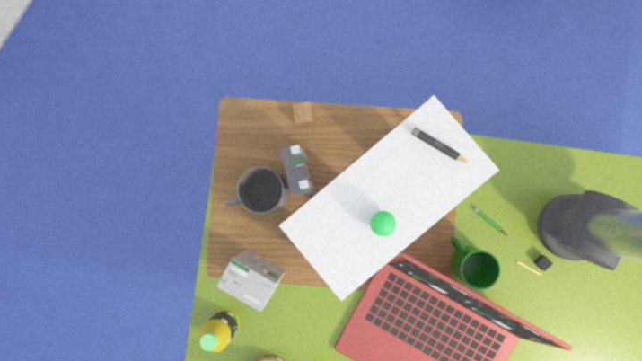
> What's the depth to the mug at (x=260, y=190)? [millimeters] Just the number.
1084
> Next: the box at (x=250, y=279) or pixel (x=403, y=279), which is closer to the camera?
box at (x=250, y=279)
> For this image, determine the depth of pixel (x=321, y=298). [millimeters] Just the number.
1076
> How much distance separates the camera from the marker at (x=438, y=145)? [millimeters] Just the number.
793
> Distance between the marker at (x=438, y=145) and pixel (x=491, y=268) please
[millimeters] Just the number.
360
> Compute the depth of pixel (x=373, y=303) in camera coordinates. [millimeters] Just the number.
1060
